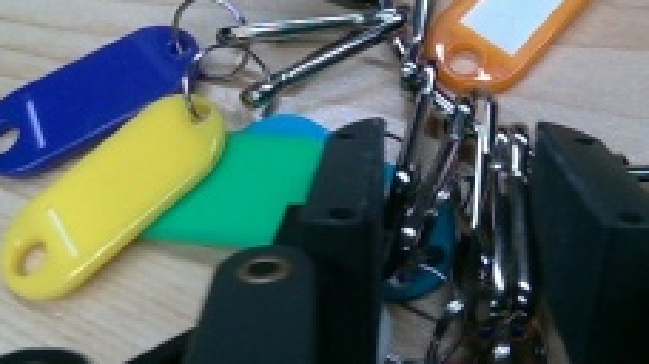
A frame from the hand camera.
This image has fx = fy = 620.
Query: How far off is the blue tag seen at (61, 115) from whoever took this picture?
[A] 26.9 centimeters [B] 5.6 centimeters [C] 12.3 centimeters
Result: C
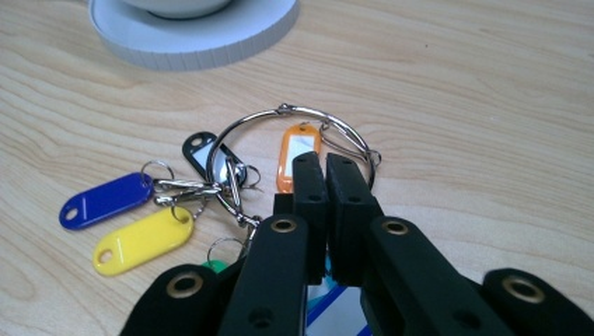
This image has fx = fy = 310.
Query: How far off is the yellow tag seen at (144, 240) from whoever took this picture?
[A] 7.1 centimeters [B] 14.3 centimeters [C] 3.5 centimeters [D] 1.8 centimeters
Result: B
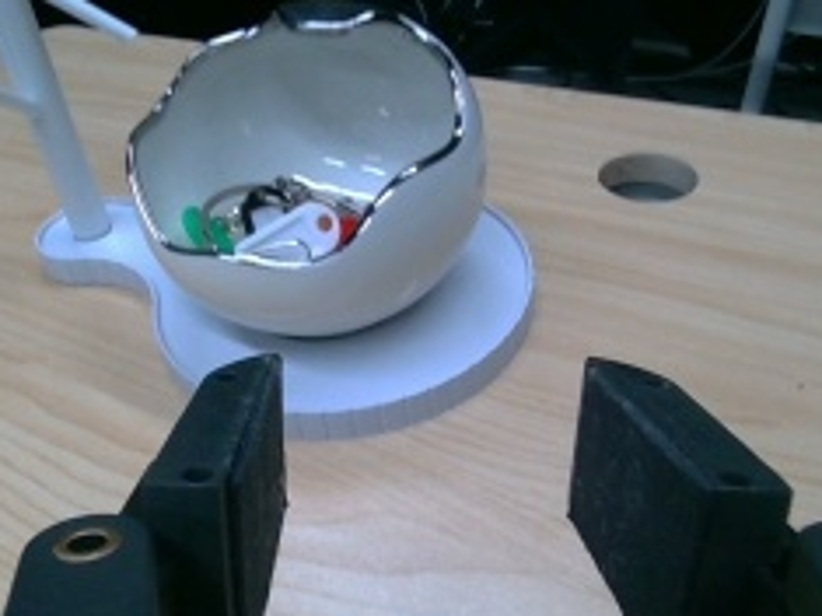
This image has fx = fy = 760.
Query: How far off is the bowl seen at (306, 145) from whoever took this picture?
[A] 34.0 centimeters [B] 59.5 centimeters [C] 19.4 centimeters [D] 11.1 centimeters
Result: A
